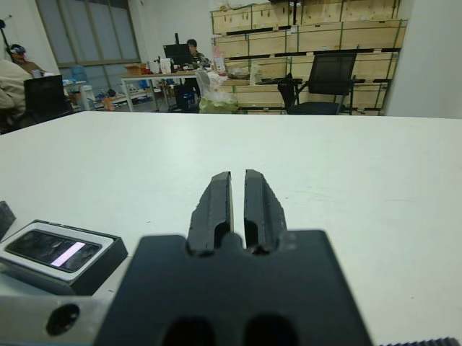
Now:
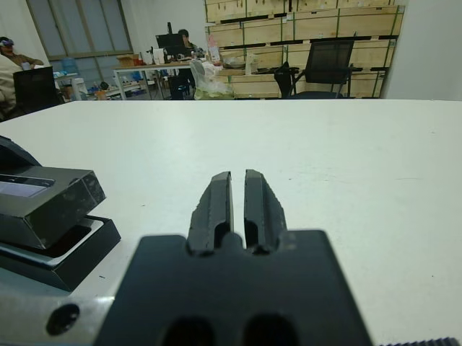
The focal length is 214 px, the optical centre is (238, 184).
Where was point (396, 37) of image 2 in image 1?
[399, 49]
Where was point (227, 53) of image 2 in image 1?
[232, 64]
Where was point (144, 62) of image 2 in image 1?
[151, 71]
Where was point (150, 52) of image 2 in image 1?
[157, 61]
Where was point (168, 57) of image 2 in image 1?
[175, 66]
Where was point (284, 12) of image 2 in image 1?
[289, 25]
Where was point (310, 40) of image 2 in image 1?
[314, 52]
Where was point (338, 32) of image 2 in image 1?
[341, 45]
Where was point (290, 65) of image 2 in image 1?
[294, 77]
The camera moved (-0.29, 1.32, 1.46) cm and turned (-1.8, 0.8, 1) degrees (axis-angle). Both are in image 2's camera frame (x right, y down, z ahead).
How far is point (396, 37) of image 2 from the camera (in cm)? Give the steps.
In image 1: (399, 49)
Lens distortion: small
With the camera's turn undone = (399, 49) rotated by (1.8, -0.8, -1) degrees = (395, 38)
Disparity in x = 395 − 396 = -1 px, too small to triangulate
Estimated depth ≈ 194.4 cm
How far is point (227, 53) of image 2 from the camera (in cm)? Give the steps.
In image 1: (232, 64)
Lens distortion: small
With the camera's turn undone = (232, 64) rotated by (1.8, -0.8, -1) degrees = (227, 55)
Disparity in y = 55 − 53 = 2 px, too small to triangulate
Estimated depth ≈ 258.5 cm
